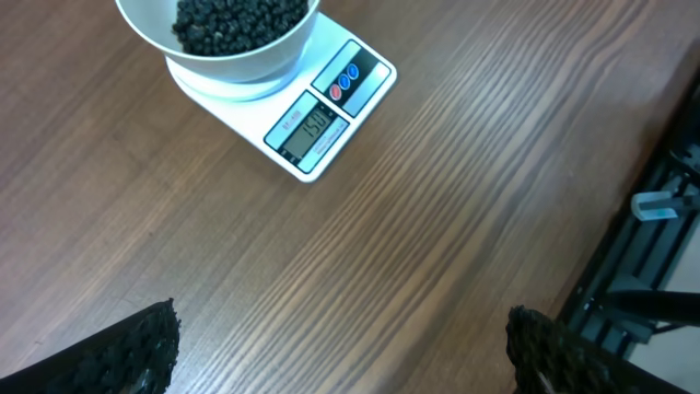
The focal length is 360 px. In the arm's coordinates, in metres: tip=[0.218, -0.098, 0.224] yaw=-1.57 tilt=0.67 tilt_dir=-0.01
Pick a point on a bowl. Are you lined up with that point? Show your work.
Bowl: at (286, 49)
Spot straight below the gripper: (347, 290)
Offset right in the picture ≈ -0.051 m
Offset up in the picture ≈ 0.187 m
Picture right, in the arm's axes = (cos(yaw), sin(yaw)) = (cos(-1.57), sin(-1.57)) = (0.001, -1.000)
Picture up, in the arm's axes = (-sin(yaw), cos(yaw)) = (1.000, 0.001)
Move = offset right × picture right + offset up × picture up = -0.051 × (0.001, -1.000) + 0.187 × (1.000, 0.001) = (0.187, 0.051) m
Goal = tip + move = (0.218, -0.098) + (0.187, 0.051) = (0.405, -0.047) m
Length of the move = √(0.187² + 0.051²) = 0.194 m
Lined up (within 0.02 m)? 0.194 ≥ 0.02, so no
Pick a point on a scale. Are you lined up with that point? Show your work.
Scale: at (298, 113)
Spot straight below the gripper: (347, 290)
Offset right in the picture ≈ -0.049 m
Offset up in the picture ≈ 0.164 m
Picture right, in the arm's axes = (cos(yaw), sin(yaw)) = (cos(-1.57), sin(-1.57)) = (0.001, -1.000)
Picture up, in the arm's axes = (-sin(yaw), cos(yaw)) = (1.000, 0.001)
Move = offset right × picture right + offset up × picture up = -0.049 × (0.001, -1.000) + 0.164 × (1.000, 0.001) = (0.164, 0.049) m
Goal = tip + move = (0.218, -0.098) + (0.164, 0.049) = (0.382, -0.049) m
Length of the move = √(0.164² + 0.049²) = 0.171 m
Lined up (within 0.02 m)? 0.171 ≥ 0.02, so no
